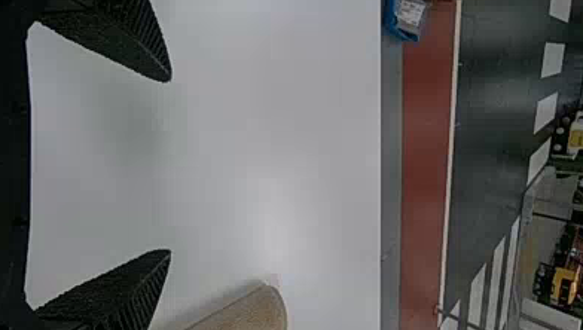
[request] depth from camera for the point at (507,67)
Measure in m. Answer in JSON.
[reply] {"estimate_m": 3.750}
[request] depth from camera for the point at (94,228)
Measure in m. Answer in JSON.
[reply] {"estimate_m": 0.233}
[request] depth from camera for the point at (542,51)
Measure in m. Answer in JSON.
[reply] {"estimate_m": 4.971}
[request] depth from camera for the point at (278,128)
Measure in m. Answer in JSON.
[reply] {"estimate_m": 0.335}
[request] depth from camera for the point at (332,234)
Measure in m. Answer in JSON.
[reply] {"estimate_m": 0.424}
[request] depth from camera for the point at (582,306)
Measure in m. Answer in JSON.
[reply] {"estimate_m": 6.826}
